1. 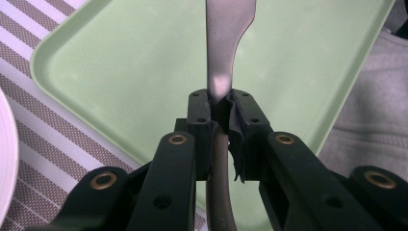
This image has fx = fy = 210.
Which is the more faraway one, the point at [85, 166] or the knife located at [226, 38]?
point at [85, 166]
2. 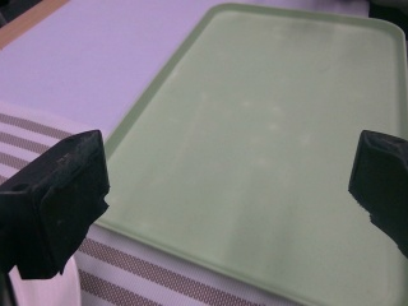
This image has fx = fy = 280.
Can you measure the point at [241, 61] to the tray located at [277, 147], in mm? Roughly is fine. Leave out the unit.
143
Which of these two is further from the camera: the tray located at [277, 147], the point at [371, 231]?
tray located at [277, 147]
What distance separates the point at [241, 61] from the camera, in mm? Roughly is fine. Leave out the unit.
352
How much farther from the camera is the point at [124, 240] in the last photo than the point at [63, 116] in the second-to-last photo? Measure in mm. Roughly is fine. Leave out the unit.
34
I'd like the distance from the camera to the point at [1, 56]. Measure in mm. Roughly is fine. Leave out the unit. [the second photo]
405
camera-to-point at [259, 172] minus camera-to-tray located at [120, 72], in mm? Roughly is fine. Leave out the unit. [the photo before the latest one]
-117
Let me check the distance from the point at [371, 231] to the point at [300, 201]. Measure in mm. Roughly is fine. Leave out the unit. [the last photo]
56
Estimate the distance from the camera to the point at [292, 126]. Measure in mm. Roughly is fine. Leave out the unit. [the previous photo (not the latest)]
221
